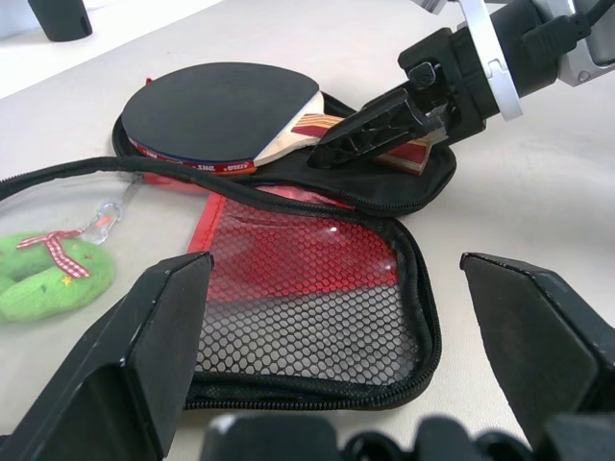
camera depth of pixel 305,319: 17 cm
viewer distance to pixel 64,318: 17 cm
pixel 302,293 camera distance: 18 cm
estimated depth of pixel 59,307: 17 cm
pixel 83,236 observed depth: 21 cm
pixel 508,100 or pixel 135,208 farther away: pixel 135,208
